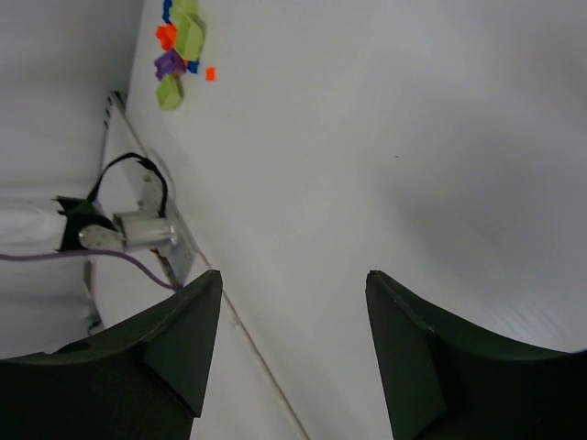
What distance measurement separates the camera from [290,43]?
35.6 centimetres

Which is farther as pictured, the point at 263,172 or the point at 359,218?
the point at 263,172

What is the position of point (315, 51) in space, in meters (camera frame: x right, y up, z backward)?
(0.015, 0.161, -0.334)

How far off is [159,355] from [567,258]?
0.774ft

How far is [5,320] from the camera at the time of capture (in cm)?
109.9

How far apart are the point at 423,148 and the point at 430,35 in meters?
0.080

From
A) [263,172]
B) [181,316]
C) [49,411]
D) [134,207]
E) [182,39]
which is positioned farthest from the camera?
[134,207]

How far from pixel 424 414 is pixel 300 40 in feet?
1.129

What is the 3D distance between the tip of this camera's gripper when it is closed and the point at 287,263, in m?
0.256

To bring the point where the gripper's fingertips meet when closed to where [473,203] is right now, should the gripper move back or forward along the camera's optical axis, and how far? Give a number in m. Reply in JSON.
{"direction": "forward", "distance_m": 0.103}

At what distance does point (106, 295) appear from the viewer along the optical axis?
965 mm

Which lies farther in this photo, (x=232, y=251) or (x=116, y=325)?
(x=232, y=251)

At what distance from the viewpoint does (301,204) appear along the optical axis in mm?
376

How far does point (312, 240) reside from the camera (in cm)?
37.1

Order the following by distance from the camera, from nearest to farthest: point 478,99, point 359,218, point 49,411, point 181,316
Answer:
point 49,411 < point 181,316 < point 478,99 < point 359,218

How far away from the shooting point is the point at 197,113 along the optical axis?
0.502m

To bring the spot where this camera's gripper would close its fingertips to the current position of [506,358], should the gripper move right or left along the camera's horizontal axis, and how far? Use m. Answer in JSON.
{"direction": "right", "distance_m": 0.034}

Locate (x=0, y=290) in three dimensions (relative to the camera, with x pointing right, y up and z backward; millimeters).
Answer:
(-845, -185, -1006)

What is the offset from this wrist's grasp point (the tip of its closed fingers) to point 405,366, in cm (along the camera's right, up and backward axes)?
(3.2, -1.7, 5.0)

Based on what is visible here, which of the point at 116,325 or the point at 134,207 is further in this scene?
the point at 134,207

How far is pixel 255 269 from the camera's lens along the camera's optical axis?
0.451 meters

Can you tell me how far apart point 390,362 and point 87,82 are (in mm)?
821

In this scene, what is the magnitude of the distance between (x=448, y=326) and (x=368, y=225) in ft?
0.771

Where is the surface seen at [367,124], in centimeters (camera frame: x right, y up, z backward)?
(5.7, 8.5, -30.5)

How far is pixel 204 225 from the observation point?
0.527 meters

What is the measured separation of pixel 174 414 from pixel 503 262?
0.748ft

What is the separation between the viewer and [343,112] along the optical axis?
322 millimetres
